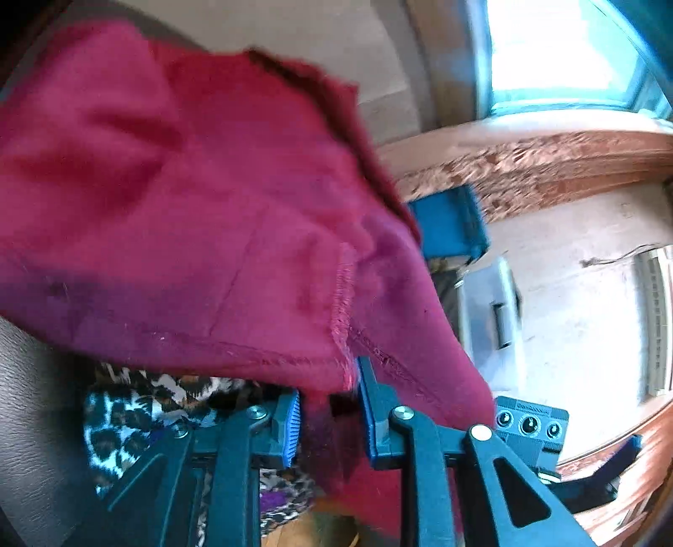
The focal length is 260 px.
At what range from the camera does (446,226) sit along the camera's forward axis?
2.389ft

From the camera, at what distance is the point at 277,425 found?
0.070 m

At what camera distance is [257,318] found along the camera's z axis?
9.4 cm

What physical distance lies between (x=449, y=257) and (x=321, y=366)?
0.747 meters

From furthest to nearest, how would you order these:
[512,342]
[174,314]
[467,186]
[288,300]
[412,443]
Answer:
[467,186], [512,342], [288,300], [174,314], [412,443]

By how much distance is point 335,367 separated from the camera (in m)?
0.091

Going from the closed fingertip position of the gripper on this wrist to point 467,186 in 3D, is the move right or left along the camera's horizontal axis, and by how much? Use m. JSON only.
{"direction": "right", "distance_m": 0.420}

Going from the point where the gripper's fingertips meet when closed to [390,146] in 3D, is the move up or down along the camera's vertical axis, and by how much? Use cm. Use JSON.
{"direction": "up", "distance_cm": 42.0}

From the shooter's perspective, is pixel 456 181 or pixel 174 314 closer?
pixel 174 314

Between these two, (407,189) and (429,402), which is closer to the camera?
(429,402)

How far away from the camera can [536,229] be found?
0.902 m

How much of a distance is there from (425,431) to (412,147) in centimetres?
69.9

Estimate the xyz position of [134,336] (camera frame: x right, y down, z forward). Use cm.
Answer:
(-6.8, 1.4, 7.1)

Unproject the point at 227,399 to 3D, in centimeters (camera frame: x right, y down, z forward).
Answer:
(-4.2, 4.2, 9.4)

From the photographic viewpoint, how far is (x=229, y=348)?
0.267 ft

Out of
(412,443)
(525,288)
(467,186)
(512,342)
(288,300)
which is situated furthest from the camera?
(525,288)

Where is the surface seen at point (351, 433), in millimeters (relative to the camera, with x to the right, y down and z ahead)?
(9, 60, 102)

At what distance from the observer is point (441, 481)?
4.5 centimetres

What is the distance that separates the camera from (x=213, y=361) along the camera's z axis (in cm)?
7.8

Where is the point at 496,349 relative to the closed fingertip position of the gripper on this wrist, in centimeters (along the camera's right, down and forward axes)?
(44.7, 11.2, 46.9)

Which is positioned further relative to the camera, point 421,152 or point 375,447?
point 421,152

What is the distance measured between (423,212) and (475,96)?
0.425 meters

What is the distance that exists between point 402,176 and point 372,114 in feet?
0.651

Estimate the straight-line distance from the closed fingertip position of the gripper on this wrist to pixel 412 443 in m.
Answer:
0.074

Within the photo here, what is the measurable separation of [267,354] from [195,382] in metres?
0.033

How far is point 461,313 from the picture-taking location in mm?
691

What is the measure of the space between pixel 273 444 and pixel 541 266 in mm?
1227
